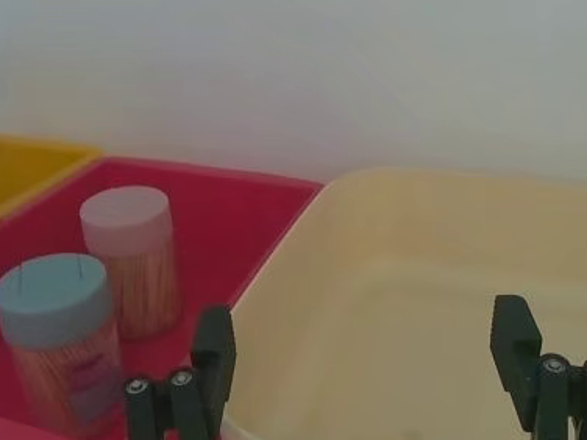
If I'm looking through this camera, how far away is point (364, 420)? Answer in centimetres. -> 32.3
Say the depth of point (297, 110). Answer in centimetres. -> 43.2
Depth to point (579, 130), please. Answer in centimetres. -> 36.2
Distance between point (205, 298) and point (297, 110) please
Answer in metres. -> 0.145
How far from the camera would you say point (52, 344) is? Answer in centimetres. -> 28.2
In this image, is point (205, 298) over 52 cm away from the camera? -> No
